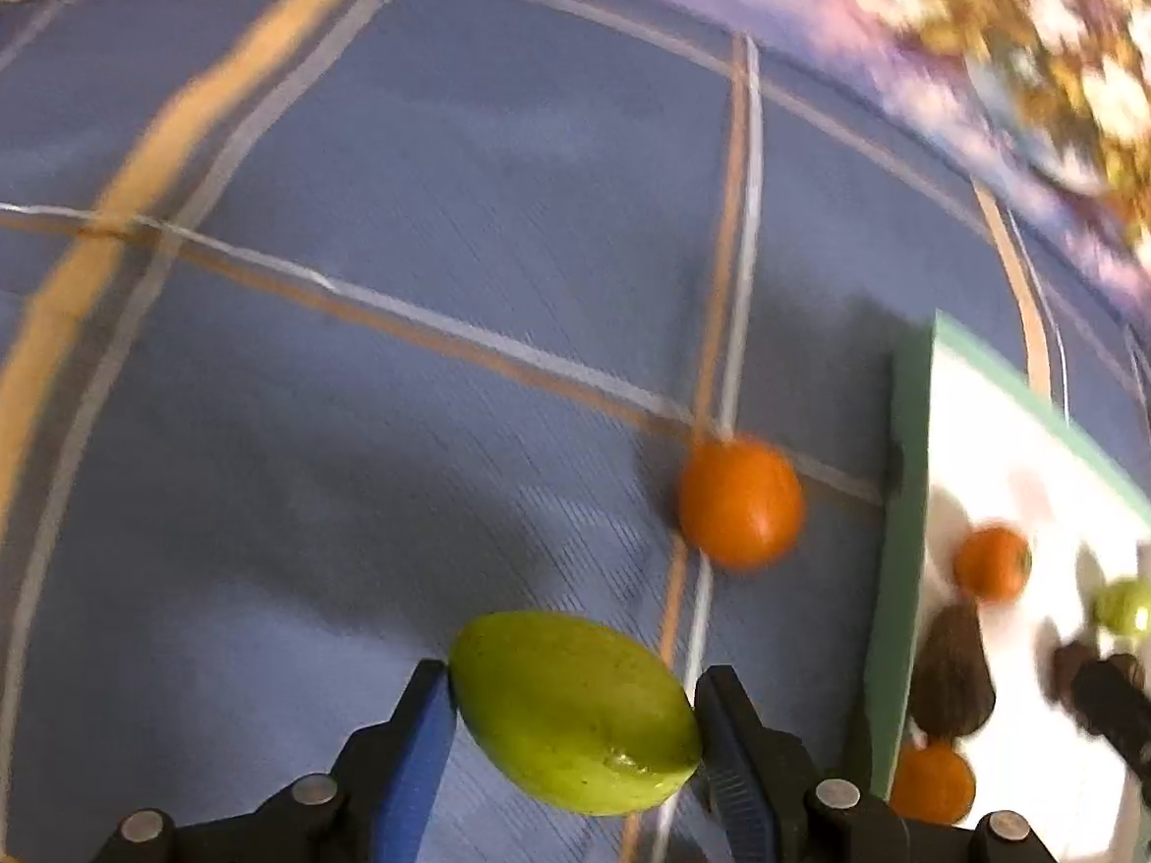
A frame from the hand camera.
* **the green fruit at pixel x=583, y=718 width estimate:** 3.3 centimetres
* **deeper object, the orange at pixel x=741, y=495 vs the green fruit at pixel x=583, y=718:** The orange
* **the orange at pixel x=741, y=495 to the green fruit at pixel x=583, y=718 straight line:** 8.5 centimetres
